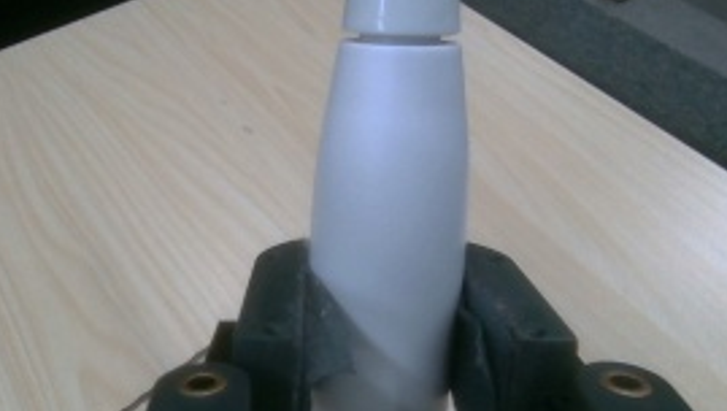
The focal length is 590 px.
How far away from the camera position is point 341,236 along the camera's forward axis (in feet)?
0.288

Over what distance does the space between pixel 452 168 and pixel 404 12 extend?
0.023 metres

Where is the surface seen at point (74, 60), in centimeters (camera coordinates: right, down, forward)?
(-20.8, -10.4, 41.5)

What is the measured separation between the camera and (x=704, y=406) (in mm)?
269

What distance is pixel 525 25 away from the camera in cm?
177.7

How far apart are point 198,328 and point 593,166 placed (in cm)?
24.8

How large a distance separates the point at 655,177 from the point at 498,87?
0.113m

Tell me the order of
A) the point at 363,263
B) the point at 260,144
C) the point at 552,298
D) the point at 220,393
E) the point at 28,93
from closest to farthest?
the point at 220,393, the point at 363,263, the point at 552,298, the point at 260,144, the point at 28,93

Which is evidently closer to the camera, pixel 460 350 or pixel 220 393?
pixel 220 393

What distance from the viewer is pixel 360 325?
88 millimetres

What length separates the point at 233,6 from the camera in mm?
460

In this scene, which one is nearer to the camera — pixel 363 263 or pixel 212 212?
pixel 363 263

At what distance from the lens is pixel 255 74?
40.9 cm

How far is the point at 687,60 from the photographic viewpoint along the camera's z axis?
4.887 feet

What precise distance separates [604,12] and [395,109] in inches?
67.92

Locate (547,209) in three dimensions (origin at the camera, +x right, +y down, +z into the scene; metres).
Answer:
(0.103, 0.003, 0.341)

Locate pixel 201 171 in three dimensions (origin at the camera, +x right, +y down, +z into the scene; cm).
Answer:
(-9.8, -2.0, 35.1)

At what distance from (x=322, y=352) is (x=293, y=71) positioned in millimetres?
345

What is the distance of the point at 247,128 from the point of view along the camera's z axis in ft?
1.232

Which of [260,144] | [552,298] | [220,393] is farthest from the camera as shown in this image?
[260,144]

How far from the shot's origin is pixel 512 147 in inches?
14.66

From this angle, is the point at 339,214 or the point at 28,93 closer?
the point at 339,214
